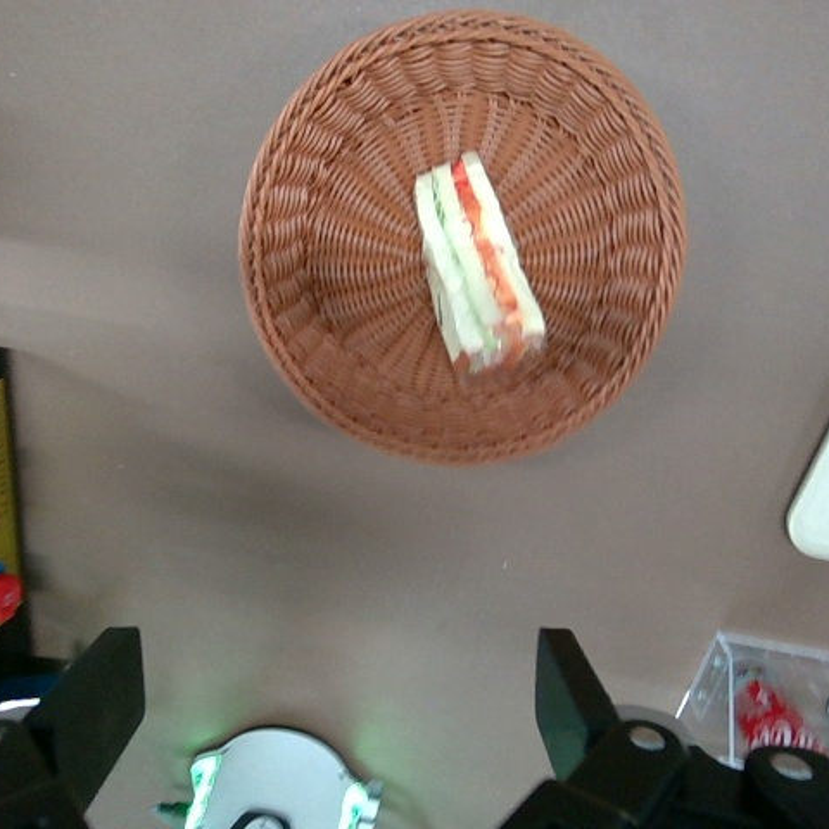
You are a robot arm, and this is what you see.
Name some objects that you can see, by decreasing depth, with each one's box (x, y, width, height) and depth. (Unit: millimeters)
- red soda can: [734, 663, 90, 90], 543 mm
- brown wicker basket: [240, 12, 446, 453], 455 mm
- wrapped sandwich: [414, 152, 132, 225], 384 mm

